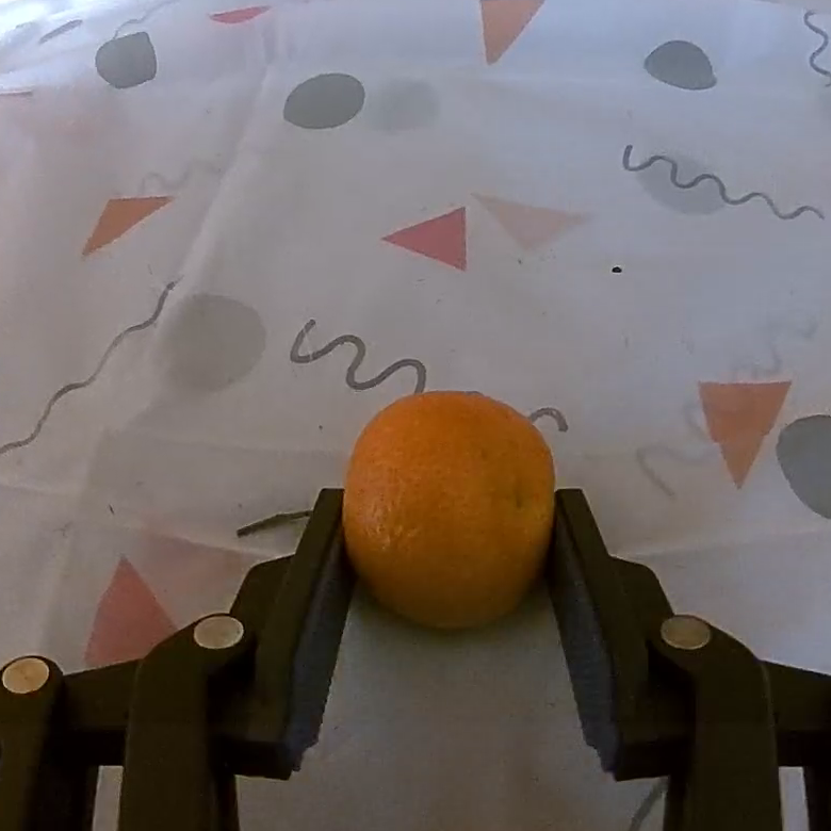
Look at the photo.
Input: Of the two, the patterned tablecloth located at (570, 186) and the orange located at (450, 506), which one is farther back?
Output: The patterned tablecloth.
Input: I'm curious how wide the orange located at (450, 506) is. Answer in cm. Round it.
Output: 3 centimeters.
